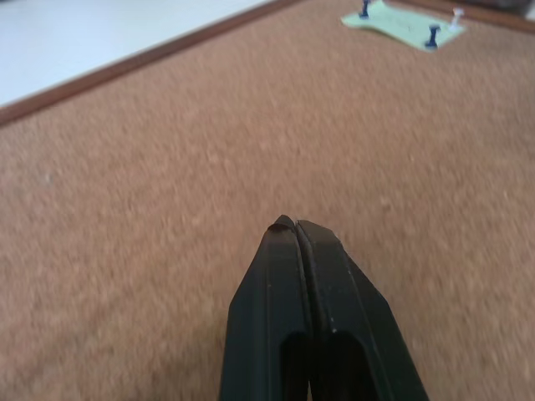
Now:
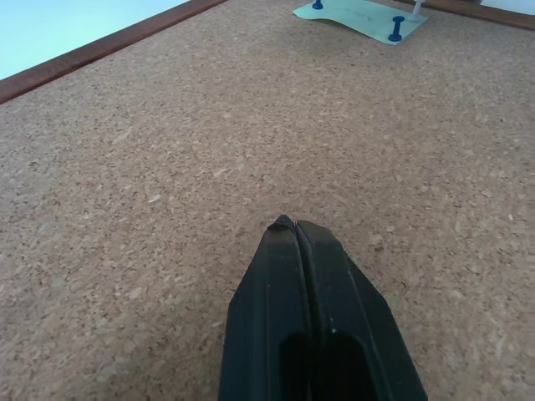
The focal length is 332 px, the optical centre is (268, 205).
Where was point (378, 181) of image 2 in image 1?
[394, 161]
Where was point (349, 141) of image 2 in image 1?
[375, 128]
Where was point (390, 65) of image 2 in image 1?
[422, 69]
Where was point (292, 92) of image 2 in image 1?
[331, 87]
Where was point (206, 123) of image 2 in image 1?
[258, 107]
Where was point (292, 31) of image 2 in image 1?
[338, 36]
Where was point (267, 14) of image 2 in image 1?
[318, 21]
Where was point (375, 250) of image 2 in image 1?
[384, 210]
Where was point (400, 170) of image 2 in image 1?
[415, 154]
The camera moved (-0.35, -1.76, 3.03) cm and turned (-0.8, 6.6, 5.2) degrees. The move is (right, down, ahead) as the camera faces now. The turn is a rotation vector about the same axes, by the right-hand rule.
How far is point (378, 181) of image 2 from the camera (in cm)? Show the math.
Same point in image 1: (394, 161)
Lens distortion: small
With the camera's turn undone = (394, 161) rotated by (0.8, -6.6, -5.2) degrees = (348, 149)
Shift in y = 149 - 181 = -32 px
Pixels from centre = 149 - 205 = -56 px
Depth = (focal length × move down - pixels from centre × move ahead) / shift = (332 × (-1.76) - (-56) × 3.03) / (-32) = (-584.32 - (-169.68)) / (-32) = -414.64 / (-32) = 13.0 cm
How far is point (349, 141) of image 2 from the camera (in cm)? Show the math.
Same point in image 1: (375, 128)
Lens distortion: small
With the camera's turn undone = (375, 128) rotated by (0.8, -6.6, -5.2) degrees = (327, 118)
Shift in y = 118 - 141 = -23 px
Pixels from centre = 118 - 205 = -87 px
Depth = (focal length × move down - pixels from centre × move ahead) / shift = (332 × (-1.76) - (-87) × 3.03) / (-23) = (-584.32 - (-263.61)) / (-23) = -320.71 / (-23) = 13.9 cm
